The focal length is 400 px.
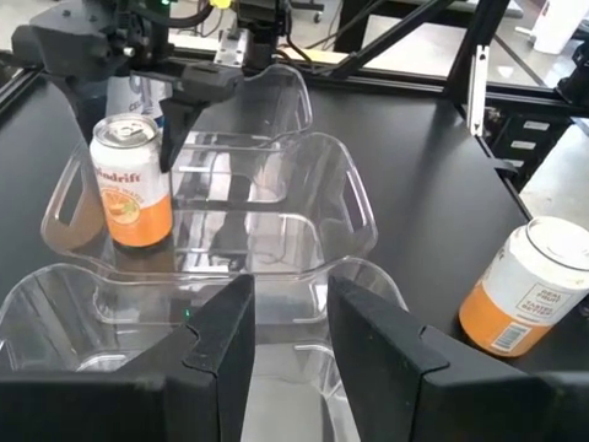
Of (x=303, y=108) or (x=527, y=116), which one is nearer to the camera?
(x=303, y=108)

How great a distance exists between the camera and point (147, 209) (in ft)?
1.21

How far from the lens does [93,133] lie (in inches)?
12.88

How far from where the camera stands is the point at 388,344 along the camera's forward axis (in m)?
0.07

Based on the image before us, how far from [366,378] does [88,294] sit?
0.832ft

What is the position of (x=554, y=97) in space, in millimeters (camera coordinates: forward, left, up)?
(792, -489, 233)

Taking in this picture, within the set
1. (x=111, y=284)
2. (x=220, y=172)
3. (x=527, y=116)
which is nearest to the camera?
(x=111, y=284)

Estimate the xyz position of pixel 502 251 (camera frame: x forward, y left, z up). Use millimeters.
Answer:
(335, -168, -24)

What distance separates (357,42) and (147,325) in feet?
2.90

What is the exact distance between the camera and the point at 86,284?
26.9 cm

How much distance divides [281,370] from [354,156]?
34.5cm

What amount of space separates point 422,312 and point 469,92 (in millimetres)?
459

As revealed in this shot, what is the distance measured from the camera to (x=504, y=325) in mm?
344

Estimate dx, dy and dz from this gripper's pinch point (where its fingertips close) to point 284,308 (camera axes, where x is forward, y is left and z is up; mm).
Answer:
(268, 11, -63)

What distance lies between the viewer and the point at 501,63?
3319mm

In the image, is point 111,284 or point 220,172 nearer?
point 111,284

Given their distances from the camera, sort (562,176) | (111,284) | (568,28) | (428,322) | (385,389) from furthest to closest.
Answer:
1. (568,28)
2. (562,176)
3. (428,322)
4. (111,284)
5. (385,389)

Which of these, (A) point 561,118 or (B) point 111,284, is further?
(A) point 561,118

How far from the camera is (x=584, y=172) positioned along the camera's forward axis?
2.33 metres

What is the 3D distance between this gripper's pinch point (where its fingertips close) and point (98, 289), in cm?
23.0

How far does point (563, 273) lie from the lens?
29.8cm

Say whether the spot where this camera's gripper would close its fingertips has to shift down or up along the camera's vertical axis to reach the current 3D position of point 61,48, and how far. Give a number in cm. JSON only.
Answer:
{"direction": "up", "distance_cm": 13.5}

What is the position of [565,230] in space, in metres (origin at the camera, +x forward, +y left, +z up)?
(0.319, -0.206, -0.007)

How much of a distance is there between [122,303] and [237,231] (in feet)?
0.53

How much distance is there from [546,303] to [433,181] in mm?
278

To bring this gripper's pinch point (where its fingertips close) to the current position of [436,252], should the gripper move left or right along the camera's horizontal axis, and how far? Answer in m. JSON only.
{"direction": "right", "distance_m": 0.159}

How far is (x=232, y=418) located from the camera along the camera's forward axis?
0.250 feet
